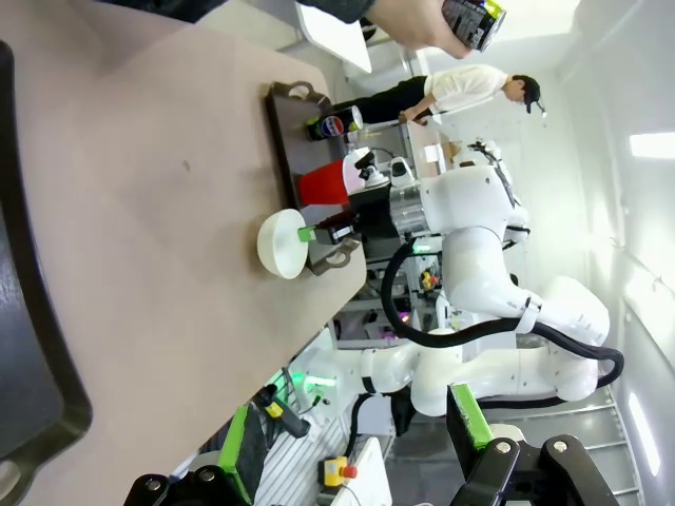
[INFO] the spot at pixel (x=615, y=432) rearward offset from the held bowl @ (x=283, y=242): 6.9 ft
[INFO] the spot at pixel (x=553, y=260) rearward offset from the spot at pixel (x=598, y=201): 1.8 ft
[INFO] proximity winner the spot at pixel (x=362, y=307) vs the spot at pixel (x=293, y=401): the spot at pixel (x=293, y=401)
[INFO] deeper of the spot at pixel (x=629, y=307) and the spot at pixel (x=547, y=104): the spot at pixel (x=547, y=104)
